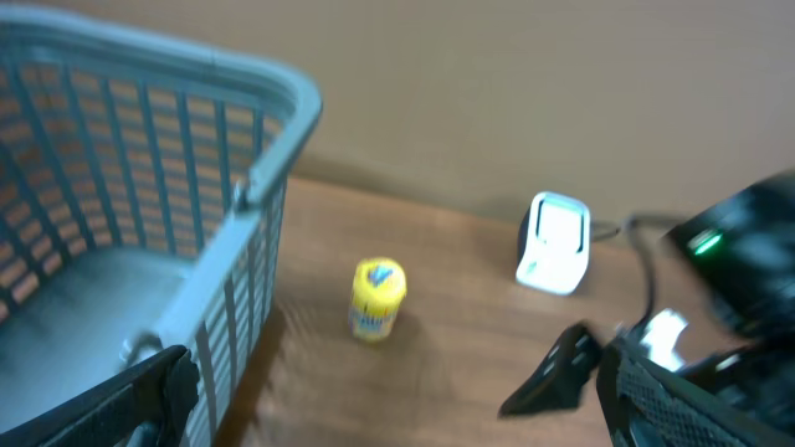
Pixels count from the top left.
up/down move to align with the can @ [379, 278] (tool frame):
17 centimetres down
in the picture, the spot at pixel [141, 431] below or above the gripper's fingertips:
below
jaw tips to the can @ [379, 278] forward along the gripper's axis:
29 centimetres
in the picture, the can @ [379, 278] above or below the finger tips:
above
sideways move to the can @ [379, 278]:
2 centimetres to the left
